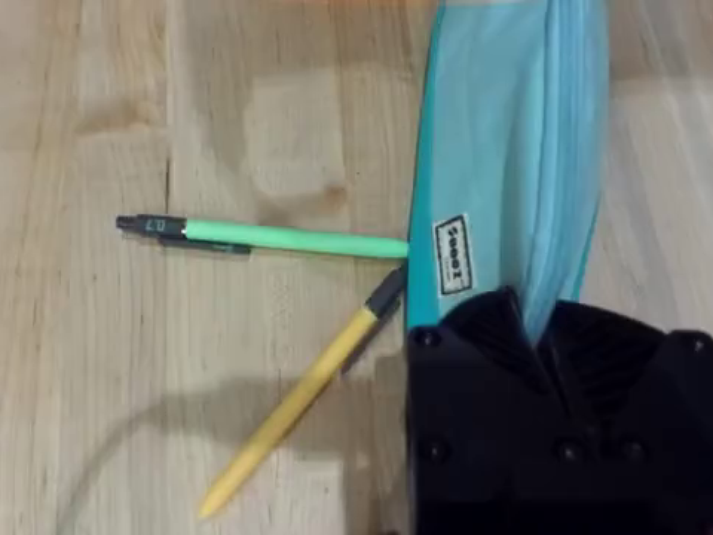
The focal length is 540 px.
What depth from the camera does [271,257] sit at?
273 millimetres

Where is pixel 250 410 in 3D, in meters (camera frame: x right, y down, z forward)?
(-0.048, 0.066, 0.251)

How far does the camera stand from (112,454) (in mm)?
247

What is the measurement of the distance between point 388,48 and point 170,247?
16.3cm

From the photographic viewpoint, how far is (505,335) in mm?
159

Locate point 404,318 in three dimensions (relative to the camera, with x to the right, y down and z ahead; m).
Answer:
(0.024, 0.025, 0.262)

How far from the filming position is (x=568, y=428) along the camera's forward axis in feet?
0.403

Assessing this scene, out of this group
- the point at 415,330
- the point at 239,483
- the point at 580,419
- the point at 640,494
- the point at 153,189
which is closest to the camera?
the point at 640,494

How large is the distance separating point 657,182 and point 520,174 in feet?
0.469

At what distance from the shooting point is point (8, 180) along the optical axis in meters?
0.288

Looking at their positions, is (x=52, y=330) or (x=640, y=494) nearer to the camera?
(x=640, y=494)

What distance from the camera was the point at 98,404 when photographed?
0.832 ft

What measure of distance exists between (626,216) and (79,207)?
0.923ft

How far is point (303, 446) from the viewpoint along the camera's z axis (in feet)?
0.807

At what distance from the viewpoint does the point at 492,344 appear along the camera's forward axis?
156mm

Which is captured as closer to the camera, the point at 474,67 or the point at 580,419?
the point at 580,419

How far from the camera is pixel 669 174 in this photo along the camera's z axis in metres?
0.286

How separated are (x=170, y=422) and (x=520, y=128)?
196 mm

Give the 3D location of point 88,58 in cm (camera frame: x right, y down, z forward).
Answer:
(-14.6, -11.4, 30.9)

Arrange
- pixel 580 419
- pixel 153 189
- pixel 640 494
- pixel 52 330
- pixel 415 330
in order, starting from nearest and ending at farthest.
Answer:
pixel 640 494 < pixel 580 419 < pixel 415 330 < pixel 52 330 < pixel 153 189

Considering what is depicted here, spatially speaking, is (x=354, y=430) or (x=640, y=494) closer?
(x=640, y=494)

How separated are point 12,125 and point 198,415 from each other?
183 millimetres

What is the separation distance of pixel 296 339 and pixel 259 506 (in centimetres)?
7.4
